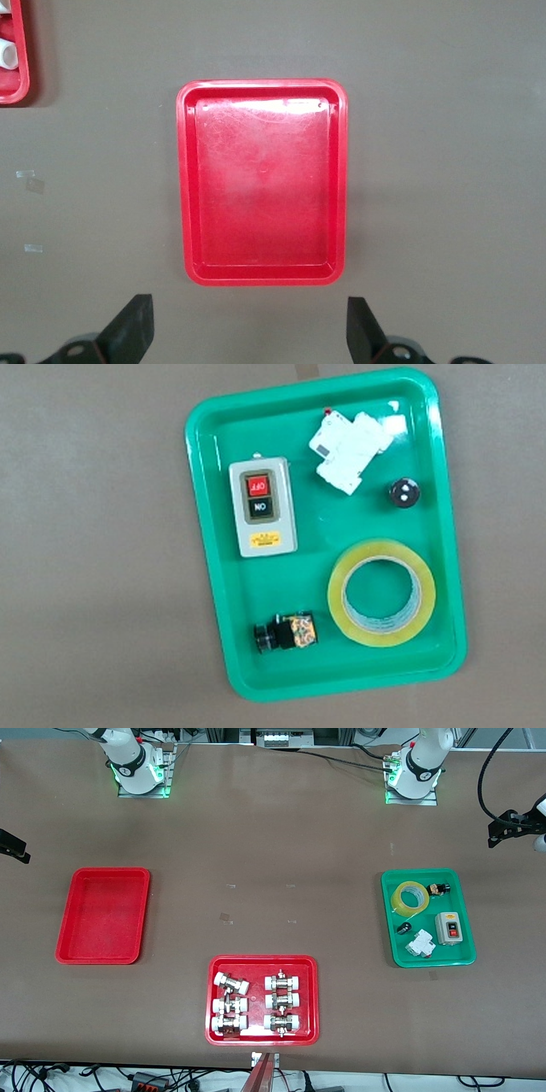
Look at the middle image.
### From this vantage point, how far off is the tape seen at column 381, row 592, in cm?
Roughly 57.8 centimeters from the viewpoint.

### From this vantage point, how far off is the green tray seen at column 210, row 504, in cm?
Roughly 54.1 centimeters from the viewpoint.

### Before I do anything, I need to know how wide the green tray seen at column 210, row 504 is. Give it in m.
Best guess: 0.262 meters.

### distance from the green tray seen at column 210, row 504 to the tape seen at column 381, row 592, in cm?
I get 21.1 centimeters.

